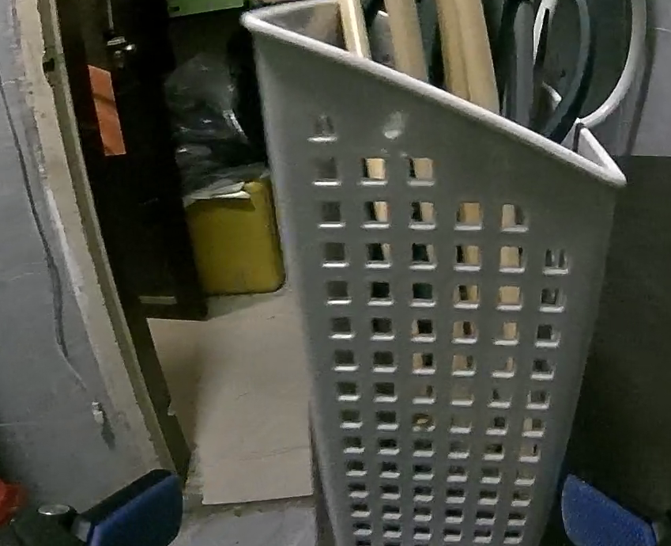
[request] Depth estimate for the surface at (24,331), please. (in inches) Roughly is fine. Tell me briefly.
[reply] Depth: 35 inches.
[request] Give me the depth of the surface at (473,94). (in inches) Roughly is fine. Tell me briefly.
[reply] It's 6 inches away.
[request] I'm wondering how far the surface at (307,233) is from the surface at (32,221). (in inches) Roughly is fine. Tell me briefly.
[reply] Approximately 33 inches.
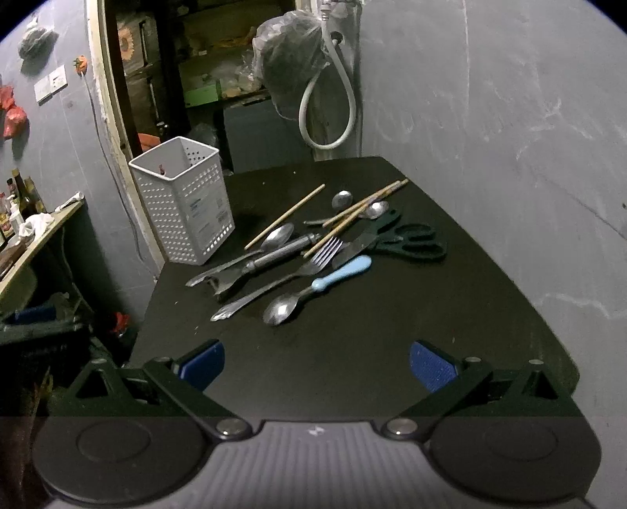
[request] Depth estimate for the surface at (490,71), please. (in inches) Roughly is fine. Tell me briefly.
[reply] Depth: 10 inches.
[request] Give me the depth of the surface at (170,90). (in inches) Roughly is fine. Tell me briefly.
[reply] It's 52 inches away.
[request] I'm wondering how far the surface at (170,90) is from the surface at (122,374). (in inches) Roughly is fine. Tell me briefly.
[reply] Approximately 74 inches.
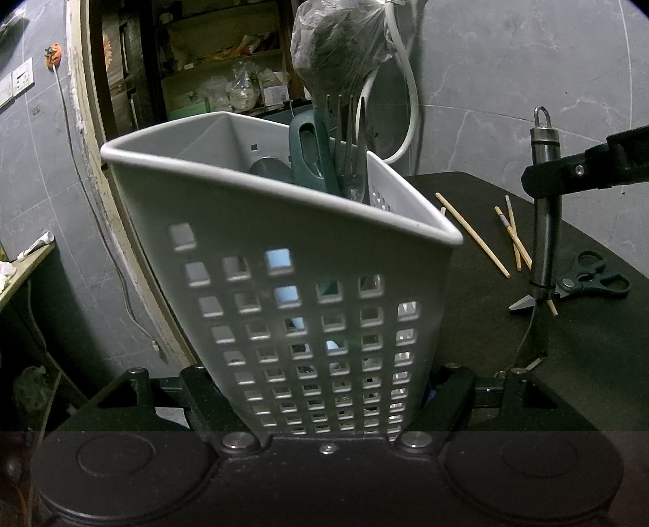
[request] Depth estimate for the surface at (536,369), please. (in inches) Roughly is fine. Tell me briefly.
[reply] Depth: 7 inches.
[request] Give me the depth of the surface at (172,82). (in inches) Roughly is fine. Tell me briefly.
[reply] It's 55 inches away.
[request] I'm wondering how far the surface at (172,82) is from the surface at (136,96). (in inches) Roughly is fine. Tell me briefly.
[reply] Approximately 20 inches.
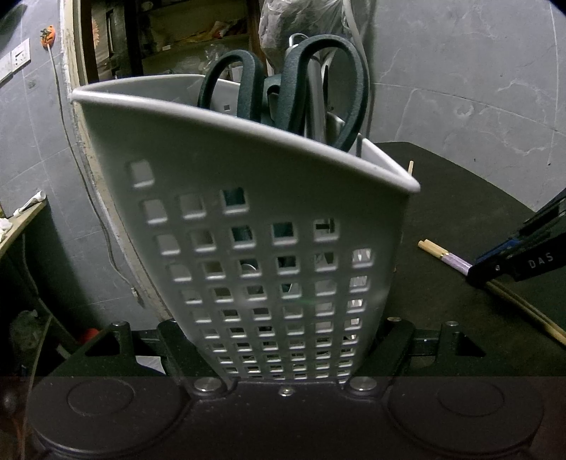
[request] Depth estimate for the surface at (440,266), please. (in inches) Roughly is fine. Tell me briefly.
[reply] Depth: 9 inches.
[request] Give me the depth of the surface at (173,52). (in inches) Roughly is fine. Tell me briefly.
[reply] It's 55 inches away.
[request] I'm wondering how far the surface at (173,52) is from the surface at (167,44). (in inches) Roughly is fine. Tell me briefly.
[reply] Approximately 3 inches.
